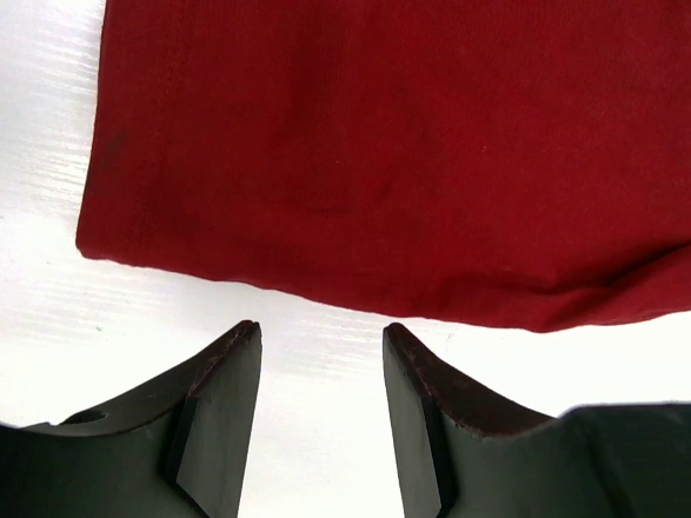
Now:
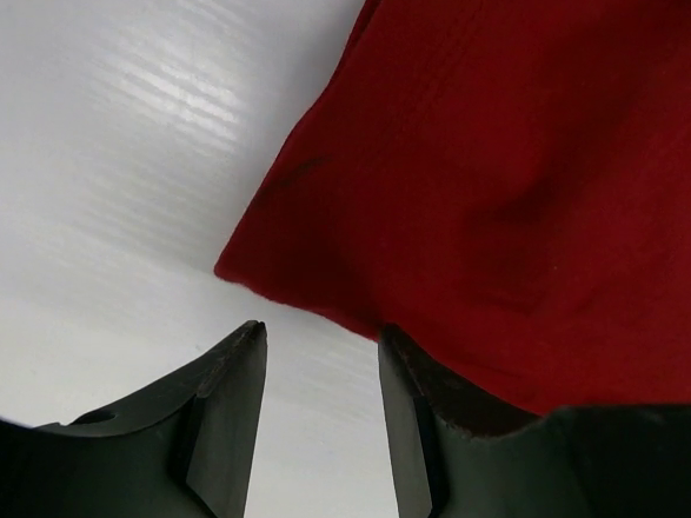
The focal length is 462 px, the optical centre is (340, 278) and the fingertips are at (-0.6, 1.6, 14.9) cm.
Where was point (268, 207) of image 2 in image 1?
[101, 190]
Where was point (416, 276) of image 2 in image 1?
[248, 210]
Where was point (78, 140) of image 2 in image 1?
out of view
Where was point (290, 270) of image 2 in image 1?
[141, 236]
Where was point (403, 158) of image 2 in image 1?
[185, 112]
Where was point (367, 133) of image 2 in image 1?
[148, 100]
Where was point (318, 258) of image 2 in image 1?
[159, 219]
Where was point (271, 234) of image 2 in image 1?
[112, 210]
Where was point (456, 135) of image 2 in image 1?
[216, 80]
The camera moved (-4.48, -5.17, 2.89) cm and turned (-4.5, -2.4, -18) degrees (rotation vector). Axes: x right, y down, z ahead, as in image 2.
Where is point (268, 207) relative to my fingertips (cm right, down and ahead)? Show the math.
Same point in image 1: (101, 190)
Lens distortion: small
Corrected for the turn = (101, 190) rotated by (4.5, 2.4, 18) degrees = (164, 87)
Parallax in y = 87 - 207 = -120 px
Pixels from centre = 87 - 278 = -191 px
Depth = (focal length · move down - pixels from centre · move ahead) / parallax = (462 · (-5.17) - (-191) · 2.89) / (-120) = (-2388.54 - (-551.99)) / (-120) = -1836.55 / (-120) = 15.3 cm
Right of the camera = (x - centre x) · depth / focal length = (268 - 340) · 15.3 / 462 = -2.4 cm
Down from the camera = (y - centre y) · depth / focal length = (207 - 278) · 15.3 / 462 = -2.4 cm
Offset = (right, down, depth) - fingertips = (-2.4, -2.4, 15.3) - (-0.6, 1.6, 14.9) = (-1.8, -4.0, 0.4) cm
Between the fingers? no
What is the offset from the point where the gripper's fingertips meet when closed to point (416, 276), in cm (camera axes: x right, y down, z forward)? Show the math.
Same point in image 1: (248, 210)
Lens distortion: small
Corrected for the turn = (248, 210) rotated by (4.5, 2.4, 18) degrees = (298, 151)
Parallax in y = 151 - 276 = -125 px
Pixels from centre = 151 - 278 = -127 px
Depth = (focal length · move down - pixels from centre · move ahead) / parallax = (462 · (-5.17) - (-127) · 2.89) / (-125) = (-2388.54 - (-367.03)) / (-125) = -2021.51 / (-125) = 16.2 cm
Right of the camera = (x - centre x) · depth / focal length = (416 - 340) · 16.2 / 462 = 2.7 cm
Down from the camera = (y - centre y) · depth / focal length = (276 - 278) · 16.2 / 462 = -0.1 cm
Offset = (right, down, depth) - fingertips = (2.7, -0.1, 16.2) - (-0.6, 1.6, 14.9) = (3.3, -1.7, 1.3) cm
Between the fingers? no
